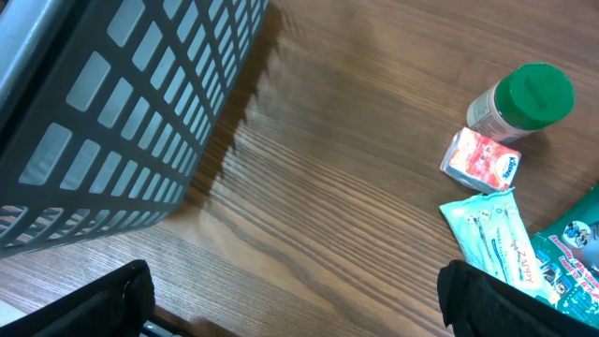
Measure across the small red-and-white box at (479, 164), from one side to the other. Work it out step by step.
True span ≈ 6.2 cm
Opposite edges: (469, 187), (492, 139)
Span in pixels = sqrt((492 - 469)^2 + (187 - 139)^2) = 53 px
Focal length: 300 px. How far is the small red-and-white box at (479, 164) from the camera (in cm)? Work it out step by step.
Distance from the camera = focal length * true span / span in pixels = 300 * 6.2 / 53 = 35.1 cm
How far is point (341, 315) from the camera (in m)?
0.333
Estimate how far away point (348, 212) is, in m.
0.359
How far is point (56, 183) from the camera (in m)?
0.139
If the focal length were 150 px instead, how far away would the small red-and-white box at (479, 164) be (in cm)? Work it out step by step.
Distance from the camera = focal length * true span / span in pixels = 150 * 6.2 / 53 = 17.5 cm
